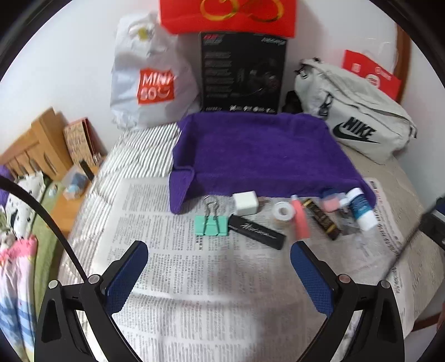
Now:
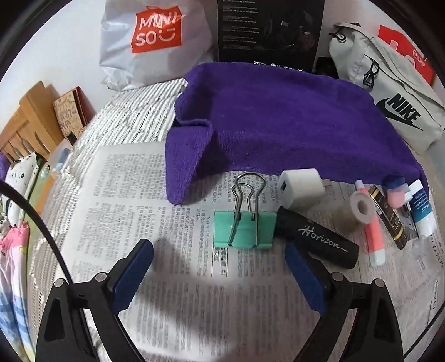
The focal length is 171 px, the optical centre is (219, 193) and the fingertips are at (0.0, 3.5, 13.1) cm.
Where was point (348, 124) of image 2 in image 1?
[300, 153]
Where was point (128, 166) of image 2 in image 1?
[145, 192]
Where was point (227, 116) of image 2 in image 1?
[207, 158]
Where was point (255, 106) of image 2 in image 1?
[227, 148]
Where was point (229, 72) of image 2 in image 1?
[210, 121]
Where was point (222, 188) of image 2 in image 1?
[201, 204]
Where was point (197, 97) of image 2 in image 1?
[187, 146]
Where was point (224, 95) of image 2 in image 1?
[205, 141]
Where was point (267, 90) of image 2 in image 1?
[237, 133]
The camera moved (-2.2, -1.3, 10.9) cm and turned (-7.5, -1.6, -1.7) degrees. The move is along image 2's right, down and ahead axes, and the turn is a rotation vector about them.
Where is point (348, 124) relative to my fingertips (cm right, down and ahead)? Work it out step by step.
Same point in image 1: (300, 153)
Lens distortion: too large to triangulate
Depth ≈ 19.0 cm
Right of the camera ≈ 19.7 cm
Down from the camera ≈ -10.5 cm
From the fingertips = (right, down, depth) − fingertips = (19.7, -10.5, 19.0) − (0.0, 3.5, 13.1) = (19.7, -14.0, 5.9) cm
Is that point where the fingertips would close? no
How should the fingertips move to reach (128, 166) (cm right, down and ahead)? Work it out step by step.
Same point in image 1: (145, 192)
Lens distortion: too large to triangulate
Depth ≈ 15.6 cm
Right of the camera ≈ -9.3 cm
Down from the camera ≈ -2.8 cm
From the fingertips = (right, down, depth) − fingertips = (-9.3, -2.8, 15.6) − (0.0, 3.5, 13.1) = (-9.3, -6.3, 2.5) cm
Is that point where the fingertips would close? no
